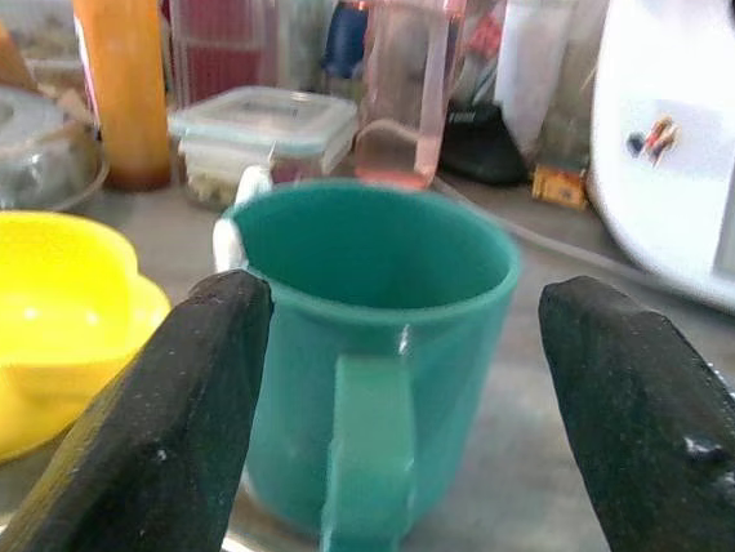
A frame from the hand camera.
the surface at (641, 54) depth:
331 millimeters.
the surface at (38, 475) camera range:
168 millimeters.
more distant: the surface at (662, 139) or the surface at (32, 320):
The surface at (662, 139).
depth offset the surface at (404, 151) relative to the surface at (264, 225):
285 millimeters.
